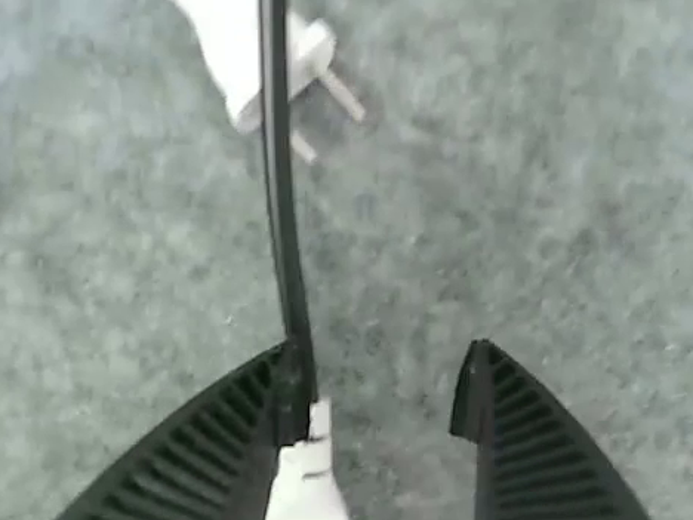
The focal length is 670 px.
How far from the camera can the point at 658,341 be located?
161 mm

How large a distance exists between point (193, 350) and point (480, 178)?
0.074 metres

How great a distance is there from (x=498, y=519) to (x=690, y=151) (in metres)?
0.110

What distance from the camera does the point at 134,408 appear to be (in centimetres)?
14.5

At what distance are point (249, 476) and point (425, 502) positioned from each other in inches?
2.78

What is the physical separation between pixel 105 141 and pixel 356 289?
0.204 feet

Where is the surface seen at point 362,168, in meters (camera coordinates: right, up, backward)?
(0.003, 0.020, -0.148)

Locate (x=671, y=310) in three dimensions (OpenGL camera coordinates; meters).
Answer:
(0.077, -0.012, -0.160)

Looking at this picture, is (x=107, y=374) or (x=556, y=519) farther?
(x=107, y=374)

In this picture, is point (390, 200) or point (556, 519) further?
point (390, 200)

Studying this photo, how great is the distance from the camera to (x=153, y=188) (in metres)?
0.143

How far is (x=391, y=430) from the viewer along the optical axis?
154 millimetres

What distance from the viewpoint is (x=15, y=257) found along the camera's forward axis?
141 millimetres

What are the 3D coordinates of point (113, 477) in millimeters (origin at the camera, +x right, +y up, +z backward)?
(-32, -30, -92)

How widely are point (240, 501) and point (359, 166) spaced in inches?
3.08

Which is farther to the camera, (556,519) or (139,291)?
(139,291)

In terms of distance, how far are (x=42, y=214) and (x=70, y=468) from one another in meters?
0.055

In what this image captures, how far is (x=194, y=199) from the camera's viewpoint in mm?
144

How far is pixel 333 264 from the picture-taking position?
14.9 centimetres

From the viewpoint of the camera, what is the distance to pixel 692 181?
0.158 metres

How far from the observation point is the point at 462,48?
0.483ft
